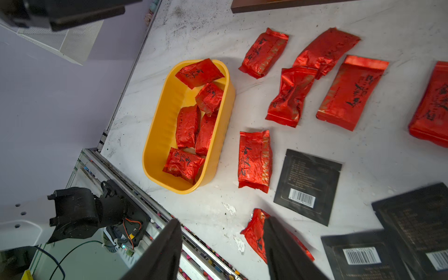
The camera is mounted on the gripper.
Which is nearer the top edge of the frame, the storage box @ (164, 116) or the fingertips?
the storage box @ (164, 116)
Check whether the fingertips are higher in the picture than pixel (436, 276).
yes
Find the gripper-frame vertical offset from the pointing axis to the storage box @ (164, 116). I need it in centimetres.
3.5 cm down
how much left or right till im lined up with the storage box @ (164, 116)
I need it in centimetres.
13.4 cm to the left
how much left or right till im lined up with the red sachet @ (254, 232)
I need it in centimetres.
5.2 cm to the right
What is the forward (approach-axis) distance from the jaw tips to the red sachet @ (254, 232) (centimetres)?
10.0 cm
